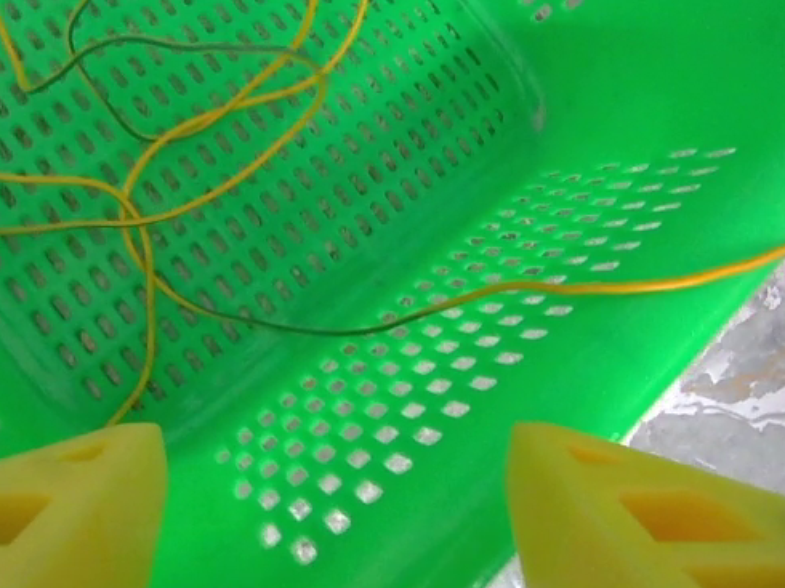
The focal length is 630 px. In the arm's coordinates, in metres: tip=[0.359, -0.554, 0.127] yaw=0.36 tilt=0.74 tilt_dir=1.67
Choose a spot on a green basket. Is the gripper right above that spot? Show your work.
Green basket: pixel (580, 93)
Spot straight below the gripper: (269, 431)
Gap right in the image ≈ 0.098 m
Gap up in the image ≈ 0.103 m
Image right, in the arm's axes = (cos(yaw), sin(yaw)) = (cos(0.36), sin(0.36)) = (0.936, 0.352)
Image up, in the arm's axes = (-sin(yaw), cos(yaw)) = (-0.352, 0.936)
Move = gap right × image right + gap up × image up = 0.098 × (0.936, 0.352) + 0.103 × (-0.352, 0.936) = (0.055, 0.131) m
New position = tip + move = (0.359, -0.554) + (0.055, 0.131) = (0.414, -0.423) m
Length of the move = √(0.055² + 0.131²) = 0.142 m
Lined up (within 0.02 m)? 0.142 ≥ 0.02, so no
